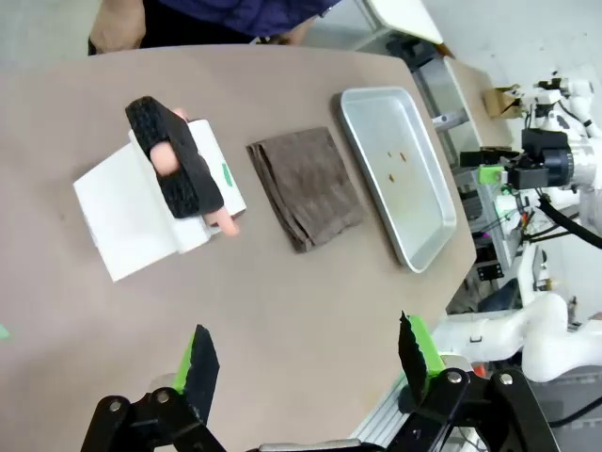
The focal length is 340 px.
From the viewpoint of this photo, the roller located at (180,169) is 0.19 m away.
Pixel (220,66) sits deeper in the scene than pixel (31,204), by 0.18 m.
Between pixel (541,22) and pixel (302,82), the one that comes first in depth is pixel (302,82).
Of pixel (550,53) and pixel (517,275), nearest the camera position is pixel (517,275).
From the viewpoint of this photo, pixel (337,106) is 0.58 m away.
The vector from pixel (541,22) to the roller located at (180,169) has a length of 3.93 m.
